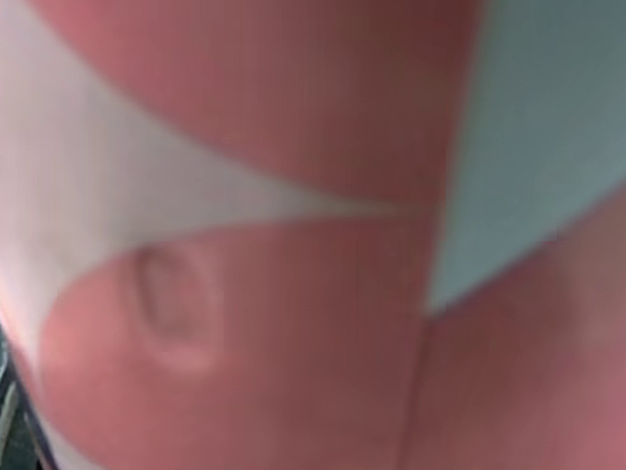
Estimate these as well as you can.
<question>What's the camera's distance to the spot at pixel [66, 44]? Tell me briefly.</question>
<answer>I'd say 41 mm.</answer>
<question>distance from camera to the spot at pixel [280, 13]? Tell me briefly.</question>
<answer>Depth: 39 mm.</answer>
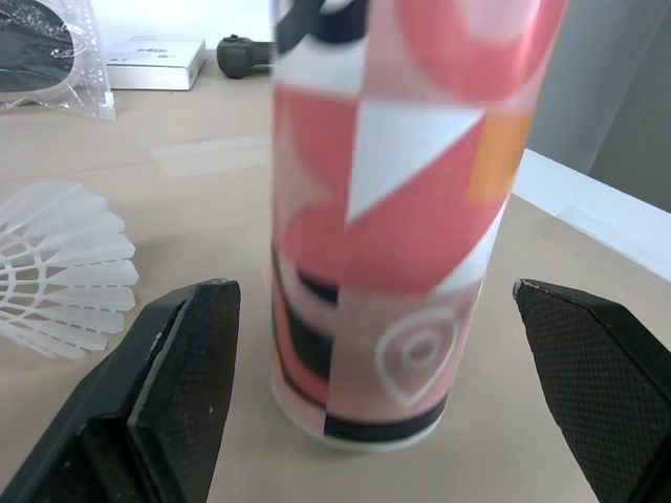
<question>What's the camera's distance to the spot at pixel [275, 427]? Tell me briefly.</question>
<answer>I'd say 112 mm.</answer>
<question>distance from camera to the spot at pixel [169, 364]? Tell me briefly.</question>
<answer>Depth: 62 mm.</answer>
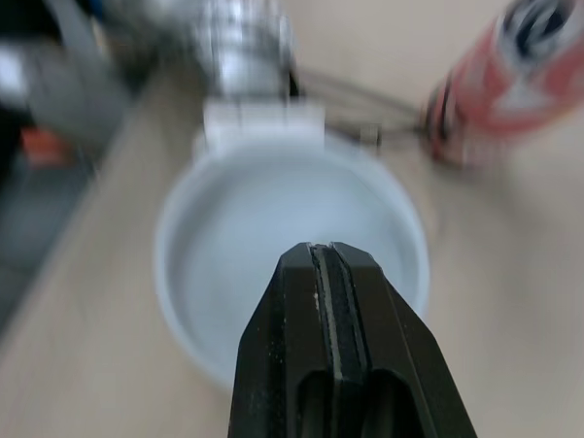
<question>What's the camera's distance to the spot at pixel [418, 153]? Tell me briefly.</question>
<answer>I'd say 273 mm.</answer>
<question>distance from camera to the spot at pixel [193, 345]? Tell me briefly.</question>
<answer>Depth: 103 mm.</answer>
